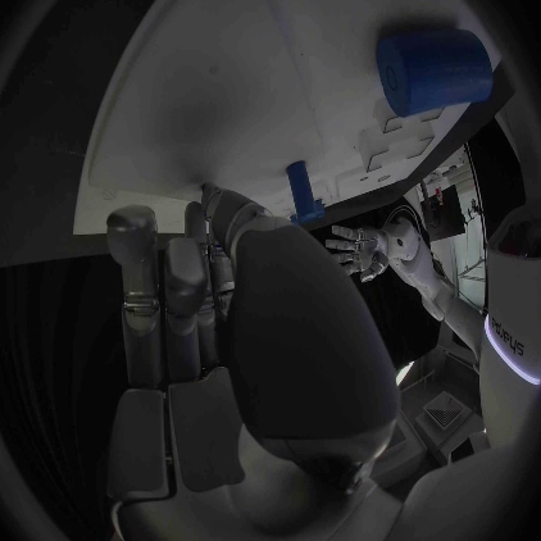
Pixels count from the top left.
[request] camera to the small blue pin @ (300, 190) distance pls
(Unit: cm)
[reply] Depth: 12.6 centimetres.
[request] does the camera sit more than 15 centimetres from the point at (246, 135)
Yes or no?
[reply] no
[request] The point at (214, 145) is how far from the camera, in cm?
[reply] Maybe 7.9 centimetres.
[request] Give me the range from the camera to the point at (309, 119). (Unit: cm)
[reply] Roughly 8.3 centimetres from the viewpoint.
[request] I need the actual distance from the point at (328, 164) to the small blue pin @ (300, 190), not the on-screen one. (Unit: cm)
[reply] Around 6.6 centimetres, point to point.
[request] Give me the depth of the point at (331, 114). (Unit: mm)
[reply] The point at (331, 114) sits about 93 millimetres away.
